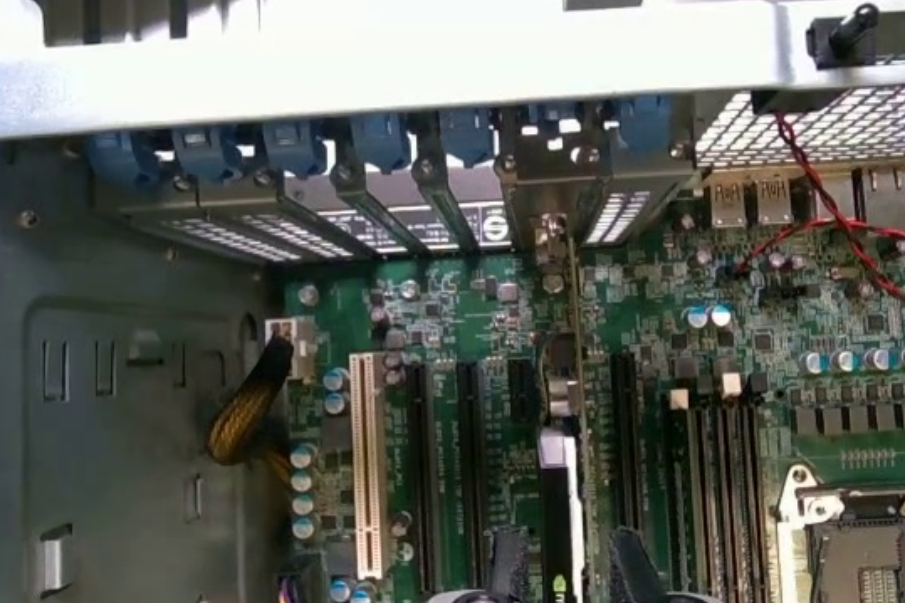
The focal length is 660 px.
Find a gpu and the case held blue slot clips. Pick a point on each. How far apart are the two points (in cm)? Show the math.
Gpu: at (559, 565), depth ≈ 19.9 cm
Case held blue slot clips: at (381, 141), depth ≈ 15.1 cm
Offset across the image ≈ 12.4 cm
Depth offset = 19.9 - 15.1 = 4.8 cm
Straight-line distance = √(offset across the image² + depth offset²) = √(12.4² + 4.8²) = 13.3 cm
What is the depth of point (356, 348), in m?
0.272
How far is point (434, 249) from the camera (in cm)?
26.4
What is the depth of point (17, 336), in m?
0.140
